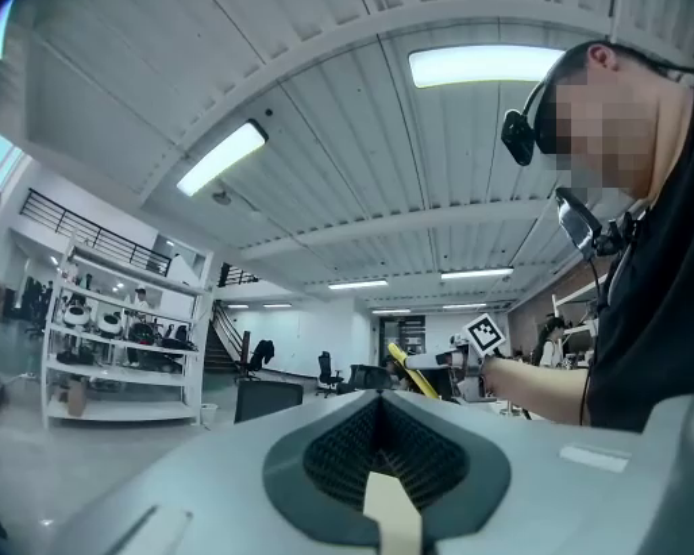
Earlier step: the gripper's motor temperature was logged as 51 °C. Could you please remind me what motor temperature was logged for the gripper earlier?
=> The gripper's motor temperature was logged as 51 °C.
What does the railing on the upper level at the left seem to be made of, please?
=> The railing seems to be made of metal.
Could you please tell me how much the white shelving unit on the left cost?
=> I can't tell from the photo how much the shelving unit cost.
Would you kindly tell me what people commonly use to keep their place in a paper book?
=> A bookmark
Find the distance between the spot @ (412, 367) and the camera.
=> About 0.36 m
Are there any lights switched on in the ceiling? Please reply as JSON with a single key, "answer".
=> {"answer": "yes"}
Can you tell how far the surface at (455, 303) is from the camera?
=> About 4.22 m
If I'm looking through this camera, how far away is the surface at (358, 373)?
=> About 1.28 m
